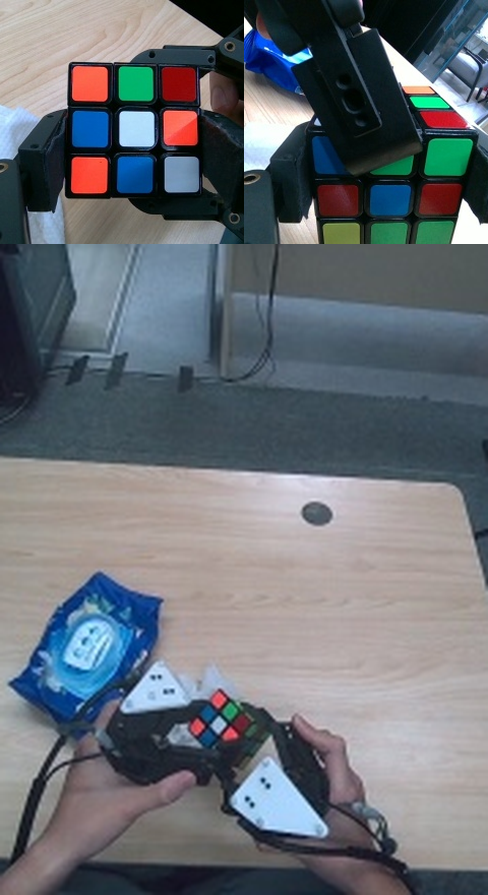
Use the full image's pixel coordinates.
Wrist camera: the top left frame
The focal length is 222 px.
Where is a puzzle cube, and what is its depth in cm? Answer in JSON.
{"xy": [135, 130], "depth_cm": 9.1}
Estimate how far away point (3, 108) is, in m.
0.207
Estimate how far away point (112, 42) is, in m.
0.310
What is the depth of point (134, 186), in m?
0.089
